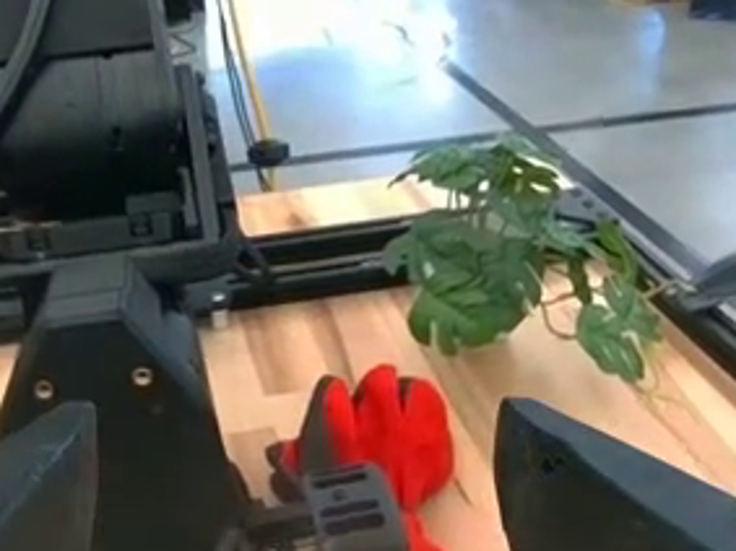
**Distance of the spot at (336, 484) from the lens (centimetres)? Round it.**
33 cm from the camera.

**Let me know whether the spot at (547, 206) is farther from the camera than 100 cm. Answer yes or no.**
No.

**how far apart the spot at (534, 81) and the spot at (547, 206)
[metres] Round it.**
3.01 m or so.

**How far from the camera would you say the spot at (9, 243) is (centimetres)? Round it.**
Looks like 23 cm.

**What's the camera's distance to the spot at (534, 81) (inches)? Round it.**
136 in or so.

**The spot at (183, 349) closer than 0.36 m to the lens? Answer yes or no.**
Yes.

